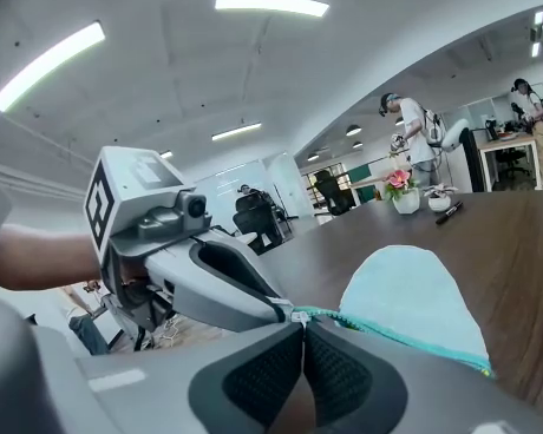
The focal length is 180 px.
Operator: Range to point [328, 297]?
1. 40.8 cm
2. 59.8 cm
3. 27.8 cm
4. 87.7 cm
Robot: 3
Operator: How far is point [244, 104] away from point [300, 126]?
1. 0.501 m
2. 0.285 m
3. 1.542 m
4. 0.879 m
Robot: 3
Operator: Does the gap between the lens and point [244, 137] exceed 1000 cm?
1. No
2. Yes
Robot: 1
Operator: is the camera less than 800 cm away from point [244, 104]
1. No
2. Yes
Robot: 2
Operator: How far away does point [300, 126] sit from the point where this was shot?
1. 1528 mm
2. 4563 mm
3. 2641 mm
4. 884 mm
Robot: 2
